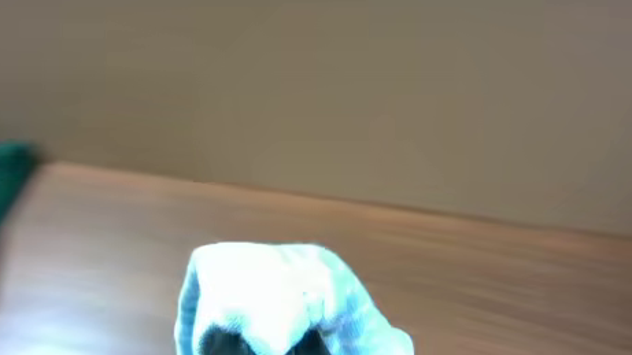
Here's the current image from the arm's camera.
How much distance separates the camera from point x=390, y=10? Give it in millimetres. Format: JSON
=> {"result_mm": 323}
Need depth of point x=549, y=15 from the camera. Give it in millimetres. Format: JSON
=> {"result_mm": 308}
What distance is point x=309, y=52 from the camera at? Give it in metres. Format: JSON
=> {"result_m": 0.367}
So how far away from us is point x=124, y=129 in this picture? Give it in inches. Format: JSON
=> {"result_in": 19.9}
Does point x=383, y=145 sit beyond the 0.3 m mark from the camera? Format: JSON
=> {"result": true}
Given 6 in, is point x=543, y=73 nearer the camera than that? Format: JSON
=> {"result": false}
